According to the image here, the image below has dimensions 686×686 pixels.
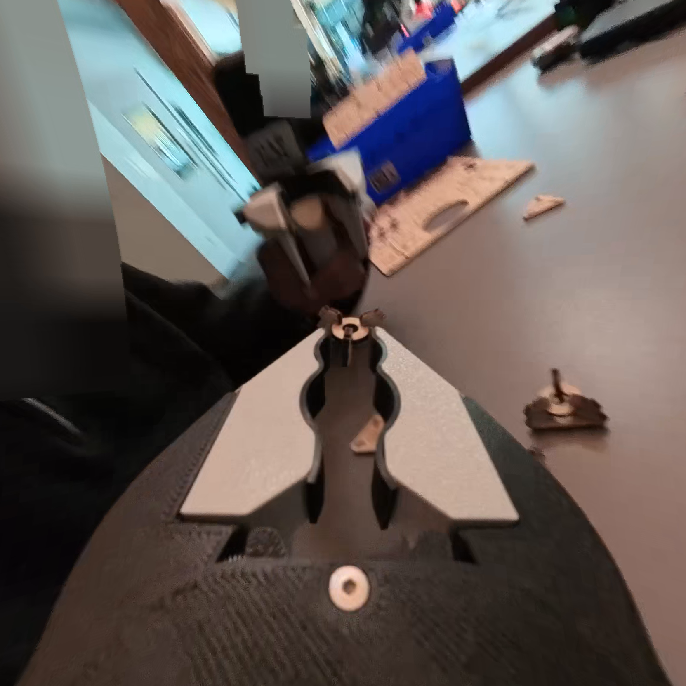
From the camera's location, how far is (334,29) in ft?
15.191

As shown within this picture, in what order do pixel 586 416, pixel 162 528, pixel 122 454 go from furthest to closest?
pixel 122 454, pixel 586 416, pixel 162 528

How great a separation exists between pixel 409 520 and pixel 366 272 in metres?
0.234

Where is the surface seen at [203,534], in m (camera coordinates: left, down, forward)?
(0.025, 0.035, 0.060)

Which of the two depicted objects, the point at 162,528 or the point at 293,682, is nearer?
the point at 293,682

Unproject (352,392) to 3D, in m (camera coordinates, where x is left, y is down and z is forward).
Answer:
(-0.008, 0.040, 0.261)

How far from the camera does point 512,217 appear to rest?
29.6cm

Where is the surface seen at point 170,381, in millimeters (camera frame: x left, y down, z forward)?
(175, 40, 340)

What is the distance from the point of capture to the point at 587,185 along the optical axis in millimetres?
266

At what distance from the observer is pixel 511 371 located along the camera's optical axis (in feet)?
0.625

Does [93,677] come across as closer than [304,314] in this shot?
Yes

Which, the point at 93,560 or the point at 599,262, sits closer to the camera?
the point at 93,560

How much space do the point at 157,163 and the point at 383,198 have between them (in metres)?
4.599

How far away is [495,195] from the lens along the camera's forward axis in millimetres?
338

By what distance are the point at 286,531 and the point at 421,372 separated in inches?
2.27

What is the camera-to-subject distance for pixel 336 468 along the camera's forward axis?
0.217 metres

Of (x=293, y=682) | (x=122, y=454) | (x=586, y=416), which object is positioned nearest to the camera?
(x=293, y=682)

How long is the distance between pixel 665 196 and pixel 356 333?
0.228 m

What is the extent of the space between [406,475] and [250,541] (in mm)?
33

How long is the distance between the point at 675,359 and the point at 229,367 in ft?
1.285

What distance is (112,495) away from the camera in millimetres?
253

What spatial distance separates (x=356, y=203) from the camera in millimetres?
193

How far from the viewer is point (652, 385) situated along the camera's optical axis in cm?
14.4
